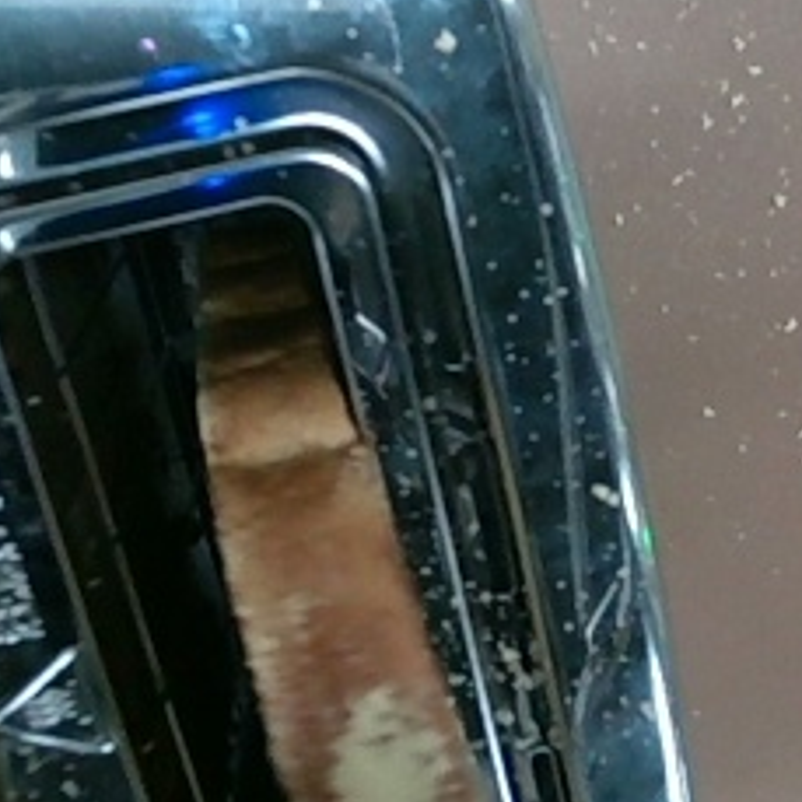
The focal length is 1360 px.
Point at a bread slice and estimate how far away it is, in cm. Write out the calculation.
Pixel: (365, 737)
Opposite edges: (276, 755), (454, 704)
Apparent size = √((454 − 276)² + (755 − 704)²) = 185 px
True size ≈ 1.8 cm
Distance = focal length × true size / apparent size = 1360 × 1.8 / 185 = 13.2 cm
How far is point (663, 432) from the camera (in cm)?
36.4
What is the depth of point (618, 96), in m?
0.337
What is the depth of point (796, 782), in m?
0.405
